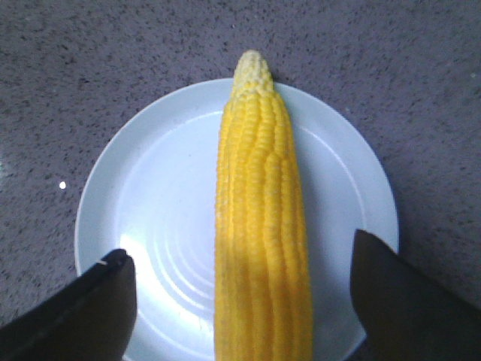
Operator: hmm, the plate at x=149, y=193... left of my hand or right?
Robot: left
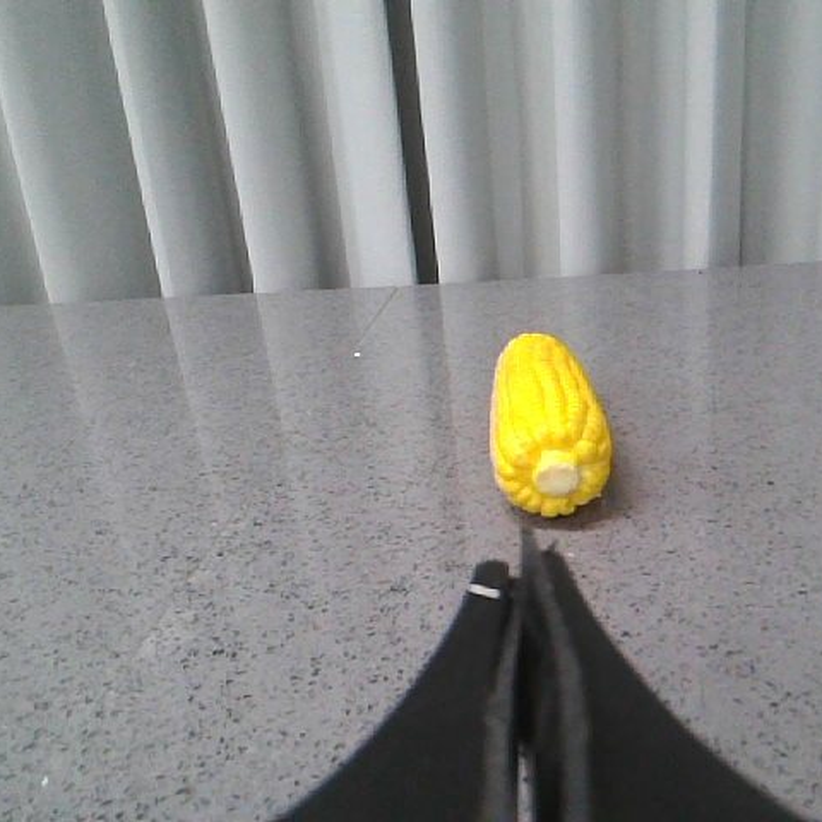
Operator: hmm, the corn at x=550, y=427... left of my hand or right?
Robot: right
